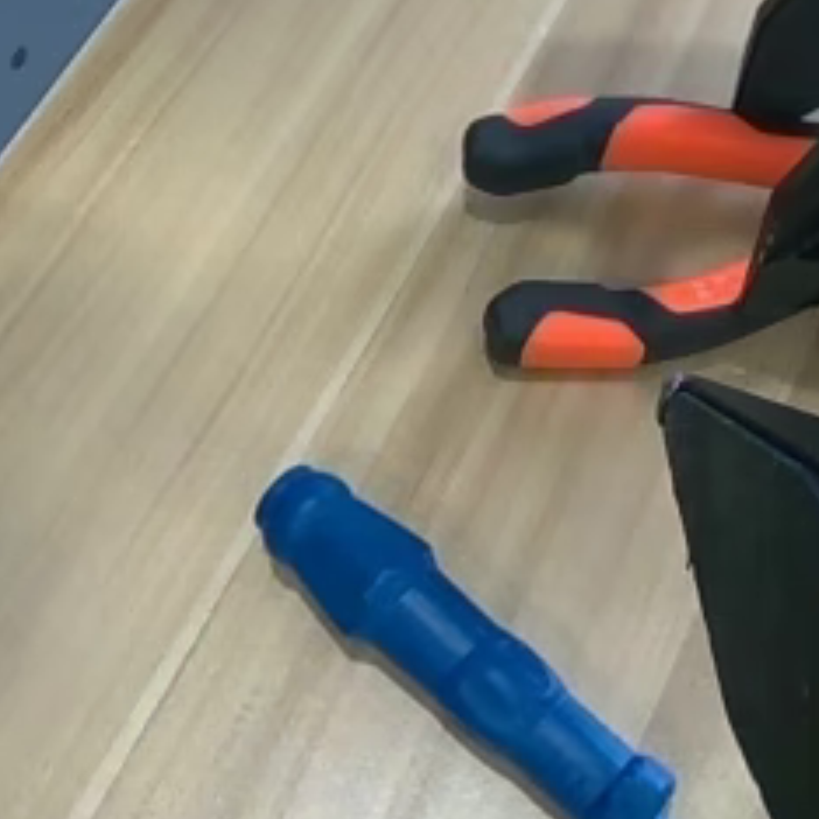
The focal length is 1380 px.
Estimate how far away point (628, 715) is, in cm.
25.1
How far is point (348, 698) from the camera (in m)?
0.262
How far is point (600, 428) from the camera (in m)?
0.280
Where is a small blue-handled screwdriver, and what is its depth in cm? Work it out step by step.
Position in the image: (369, 572)
Edge pixels: (489, 750), (558, 676)
Apparent size = √((558 − 489)² + (750 − 676)²) = 101 px
True size ≈ 1.8 cm
Distance from the camera = focal length × true size / apparent size = 1380 × 1.8 / 101 = 24.6 cm
